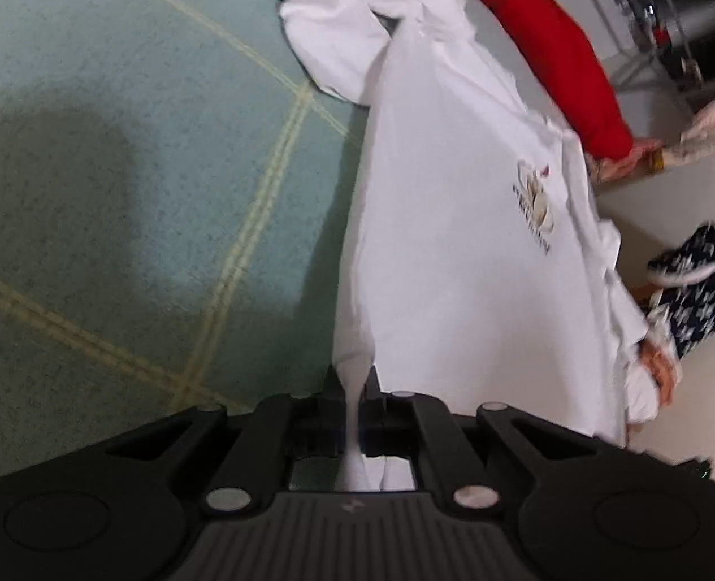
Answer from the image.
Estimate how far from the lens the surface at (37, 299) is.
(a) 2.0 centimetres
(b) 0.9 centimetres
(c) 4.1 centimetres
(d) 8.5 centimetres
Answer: d
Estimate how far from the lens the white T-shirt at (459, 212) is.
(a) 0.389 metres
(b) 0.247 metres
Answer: b
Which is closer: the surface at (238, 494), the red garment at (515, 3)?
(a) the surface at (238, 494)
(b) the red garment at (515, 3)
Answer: a
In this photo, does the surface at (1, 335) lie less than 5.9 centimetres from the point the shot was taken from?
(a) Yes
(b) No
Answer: b
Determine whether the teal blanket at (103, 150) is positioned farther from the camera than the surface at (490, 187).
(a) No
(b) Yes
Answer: a
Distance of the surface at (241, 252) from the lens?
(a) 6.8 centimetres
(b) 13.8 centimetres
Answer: b
